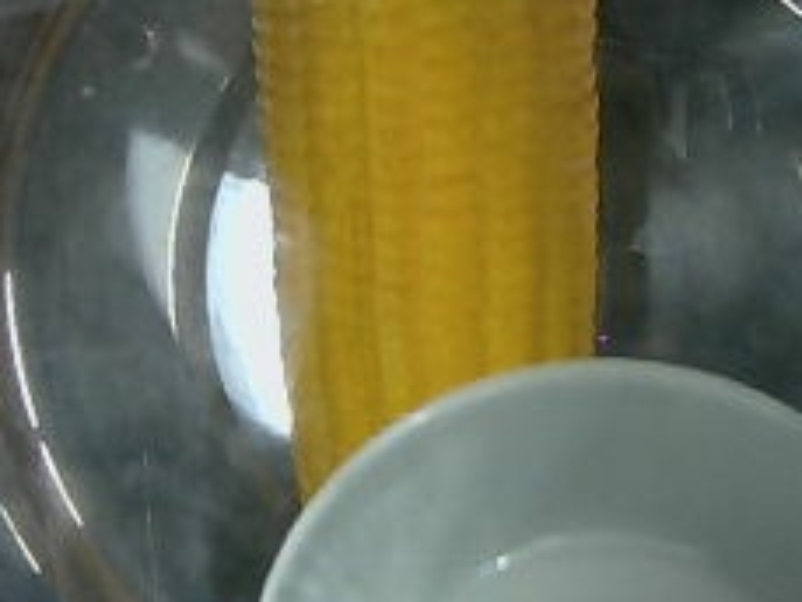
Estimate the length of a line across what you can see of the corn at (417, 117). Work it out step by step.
True size: about 4.8 cm
Endpoints: (264, 117), (597, 117)
Size in pixels = 597 - 264 = 333 px
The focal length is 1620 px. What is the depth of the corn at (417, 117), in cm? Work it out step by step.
Distance = focal length * true size / size in pixels = 1620 * 4.8 / 333 = 23.4 cm
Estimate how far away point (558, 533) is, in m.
0.152
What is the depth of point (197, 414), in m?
0.256
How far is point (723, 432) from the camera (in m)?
0.157
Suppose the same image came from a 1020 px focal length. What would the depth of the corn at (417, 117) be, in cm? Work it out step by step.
Distance = focal length * true size / size in pixels = 1020 * 4.8 / 333 = 14.7 cm
